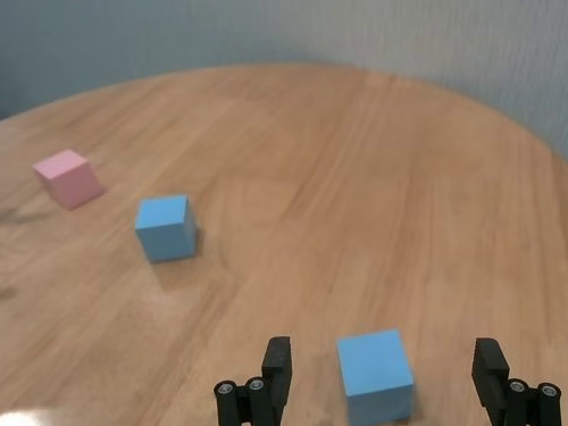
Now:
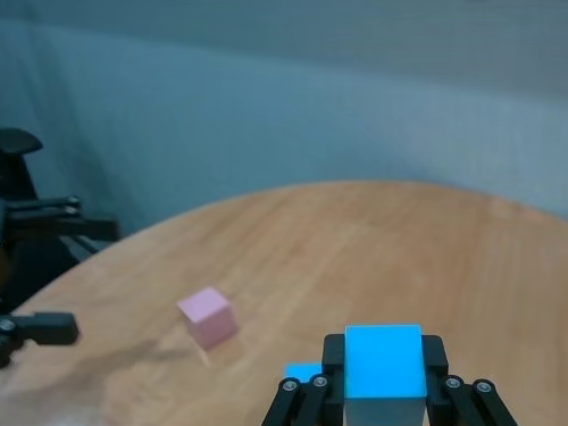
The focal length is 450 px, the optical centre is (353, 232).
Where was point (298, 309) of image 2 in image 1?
[167, 171]
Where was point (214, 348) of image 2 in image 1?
[78, 208]
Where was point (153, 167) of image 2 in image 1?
[32, 88]
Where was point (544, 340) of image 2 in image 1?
[398, 174]
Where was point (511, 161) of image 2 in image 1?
[381, 31]
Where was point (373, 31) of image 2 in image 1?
out of view
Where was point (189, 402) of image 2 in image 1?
[50, 251]
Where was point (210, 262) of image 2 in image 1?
[78, 141]
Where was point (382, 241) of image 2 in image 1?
[257, 112]
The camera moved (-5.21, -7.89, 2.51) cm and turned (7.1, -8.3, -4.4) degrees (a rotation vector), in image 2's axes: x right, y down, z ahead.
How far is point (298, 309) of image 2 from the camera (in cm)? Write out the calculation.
Match in image 1: (167, 171)
Lens distortion: small
Without the rotation = (167, 171) rotated by (-7.1, 8.3, 4.4) degrees = (244, 218)
Parallax in y = 218 - 309 = -91 px
Pixels from centre = 218 - 232 = -14 px
Depth = (focal length * move down - pixels from centre * move ahead) / parallax = (450 * (-7.89) - (-14) * 2.51) / (-91) = (-3550.5 - (-35.14)) / (-91) = -3515.36 / (-91) = 38.6 cm
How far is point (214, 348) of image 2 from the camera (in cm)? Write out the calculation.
Match in image 1: (78, 208)
Lens distortion: small
Without the rotation = (78, 208) rotated by (-7.1, 8.3, 4.4) degrees = (161, 246)
Parallax in y = 246 - 348 = -102 px
Pixels from centre = 246 - 232 = 14 px
Depth = (focal length * move down - pixels from centre * move ahead) / parallax = (450 * (-7.89) - 14 * 2.51) / (-102) = (-3550.5 - 35.14) / (-102) = -3585.64 / (-102) = 35.2 cm
